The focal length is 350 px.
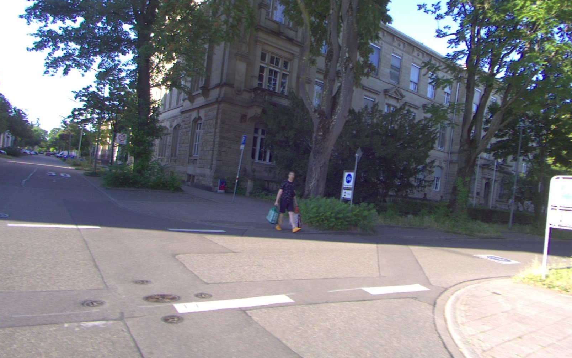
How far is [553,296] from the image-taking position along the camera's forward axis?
21.4 feet

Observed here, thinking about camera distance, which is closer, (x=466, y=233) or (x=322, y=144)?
(x=322, y=144)

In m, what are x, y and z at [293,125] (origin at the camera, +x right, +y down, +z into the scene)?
(0.45, -3.18, 21.81)

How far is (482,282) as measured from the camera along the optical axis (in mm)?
7429

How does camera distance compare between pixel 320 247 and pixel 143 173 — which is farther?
pixel 143 173

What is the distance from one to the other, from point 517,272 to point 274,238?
21.5ft

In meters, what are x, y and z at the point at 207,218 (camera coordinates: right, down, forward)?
(-2.63, 1.29, 11.95)

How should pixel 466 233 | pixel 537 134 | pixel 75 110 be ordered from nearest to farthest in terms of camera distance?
pixel 466 233 < pixel 537 134 < pixel 75 110

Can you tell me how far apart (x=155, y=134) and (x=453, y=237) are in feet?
56.0

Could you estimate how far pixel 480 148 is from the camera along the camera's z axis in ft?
62.0

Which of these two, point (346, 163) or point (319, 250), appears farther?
point (346, 163)

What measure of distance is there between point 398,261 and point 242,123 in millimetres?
18121

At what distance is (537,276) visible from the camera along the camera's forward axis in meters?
7.84

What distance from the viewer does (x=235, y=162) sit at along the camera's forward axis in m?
24.5

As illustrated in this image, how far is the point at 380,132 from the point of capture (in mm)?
18333

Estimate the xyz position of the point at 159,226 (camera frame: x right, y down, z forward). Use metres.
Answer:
(-3.24, 1.17, 9.19)

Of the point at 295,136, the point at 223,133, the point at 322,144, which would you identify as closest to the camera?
the point at 322,144

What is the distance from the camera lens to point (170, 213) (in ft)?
40.7

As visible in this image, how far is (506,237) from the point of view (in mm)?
19905

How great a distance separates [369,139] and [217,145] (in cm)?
1004

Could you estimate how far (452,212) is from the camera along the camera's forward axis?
774 inches

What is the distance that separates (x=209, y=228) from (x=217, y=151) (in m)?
14.5

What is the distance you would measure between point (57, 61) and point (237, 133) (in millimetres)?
10670
